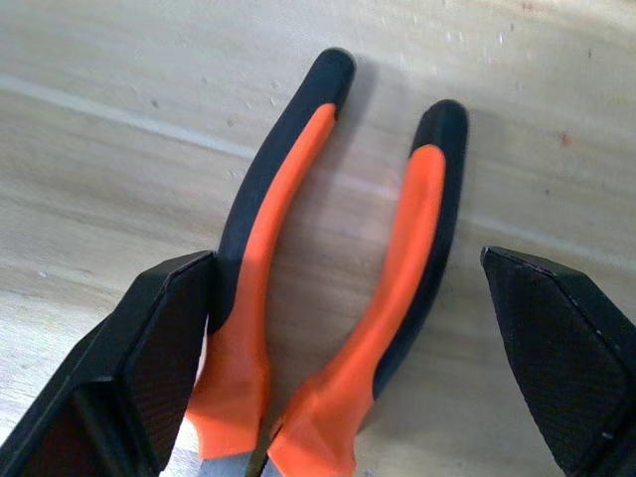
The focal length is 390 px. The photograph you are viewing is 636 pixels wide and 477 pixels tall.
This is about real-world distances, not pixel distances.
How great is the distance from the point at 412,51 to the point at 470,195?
5.0cm

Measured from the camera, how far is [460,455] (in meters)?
0.104

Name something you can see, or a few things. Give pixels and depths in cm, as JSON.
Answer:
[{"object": "orange-and-black pliers", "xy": [388, 298], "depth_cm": 9.4}]

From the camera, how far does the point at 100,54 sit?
4.54 inches

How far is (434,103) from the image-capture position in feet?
0.399

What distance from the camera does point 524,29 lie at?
0.129 metres

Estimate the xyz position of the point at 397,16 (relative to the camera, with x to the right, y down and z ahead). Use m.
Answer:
(0.028, -0.073, 0.126)

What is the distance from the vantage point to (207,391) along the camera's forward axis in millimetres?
88

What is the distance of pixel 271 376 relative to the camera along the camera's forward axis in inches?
4.07

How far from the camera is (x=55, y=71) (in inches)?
4.47

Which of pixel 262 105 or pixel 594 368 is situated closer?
pixel 594 368

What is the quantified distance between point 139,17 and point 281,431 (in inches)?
4.93

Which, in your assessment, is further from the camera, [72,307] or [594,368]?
[72,307]

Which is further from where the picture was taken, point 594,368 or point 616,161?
point 616,161

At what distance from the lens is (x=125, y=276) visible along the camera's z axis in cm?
10.6

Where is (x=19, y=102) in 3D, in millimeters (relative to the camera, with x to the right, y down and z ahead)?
(-85, -40, 111)

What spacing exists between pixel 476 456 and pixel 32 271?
13.1cm

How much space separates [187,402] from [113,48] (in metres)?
0.105
